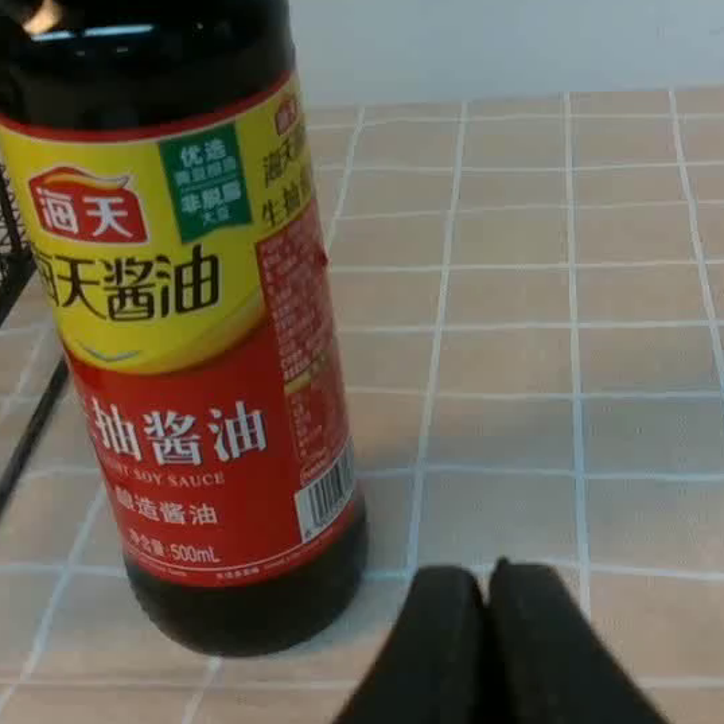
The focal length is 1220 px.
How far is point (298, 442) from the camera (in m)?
0.289
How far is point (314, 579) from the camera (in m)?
0.316
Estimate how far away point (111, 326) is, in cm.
25.3
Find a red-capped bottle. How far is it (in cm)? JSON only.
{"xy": [128, 3], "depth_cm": 21.8}
